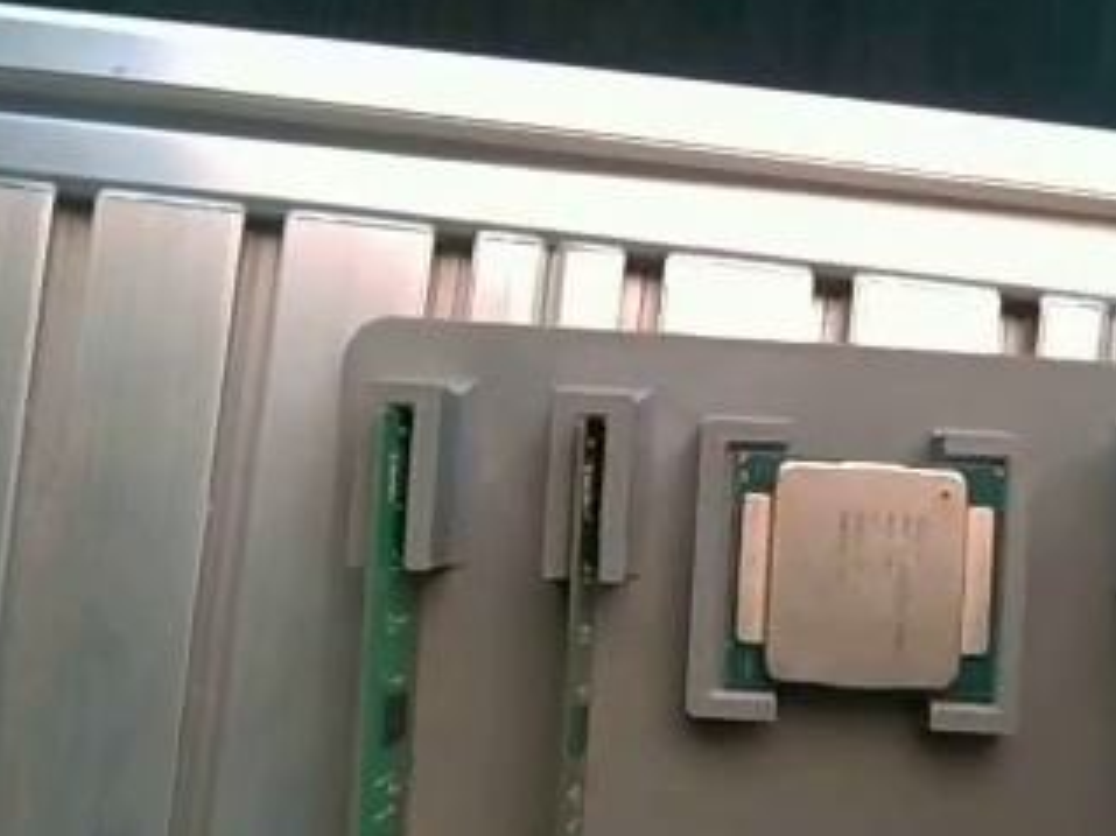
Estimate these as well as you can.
Query: In camera terms, the target is the square silver-capped processor @ (872,533): what left/right, up/down and forward/back move should the grey parts holder @ (816,820) make to get there?
[A] 10 millimetres to the right, 58 millimetres up, 11 millimetres back
[B] 10 millimetres to the right, 58 millimetres down, 11 millimetres back
Result: A
Query: Would you say the square silver-capped processor @ (872,533) is narrower than 20 millimetres?
[A] No
[B] Yes
Result: A
